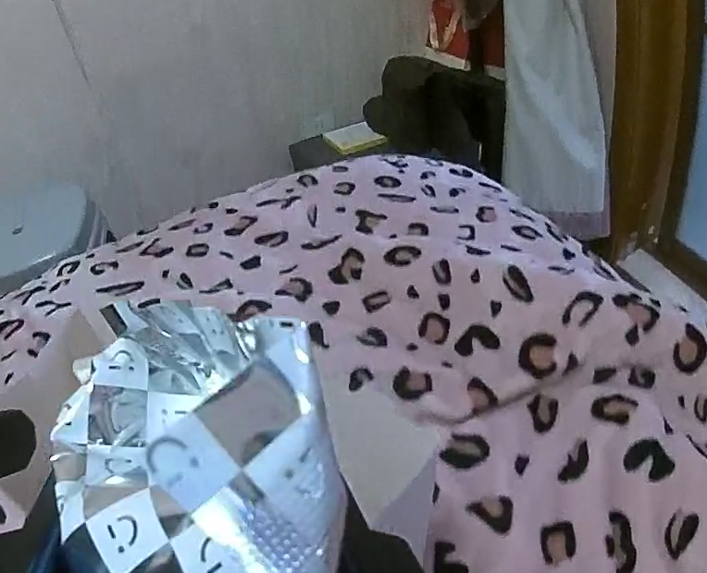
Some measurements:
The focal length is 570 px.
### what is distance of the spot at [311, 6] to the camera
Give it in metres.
1.21

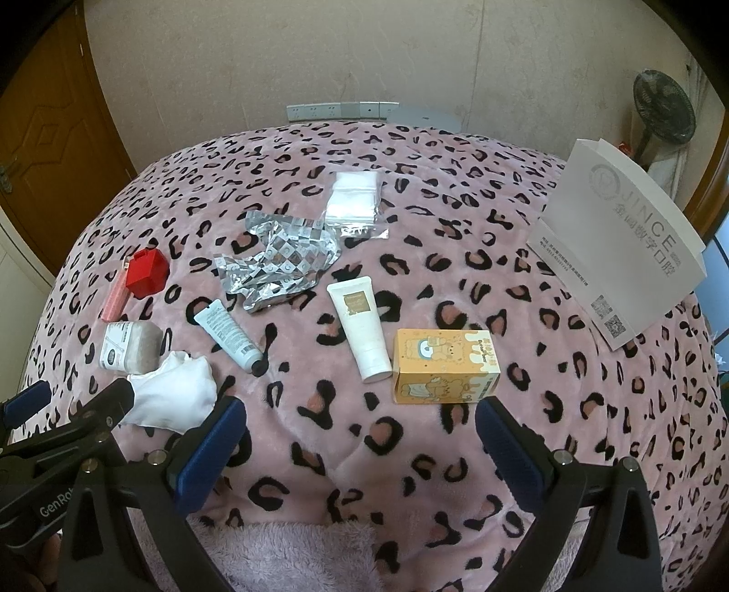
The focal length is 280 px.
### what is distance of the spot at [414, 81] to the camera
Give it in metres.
0.86

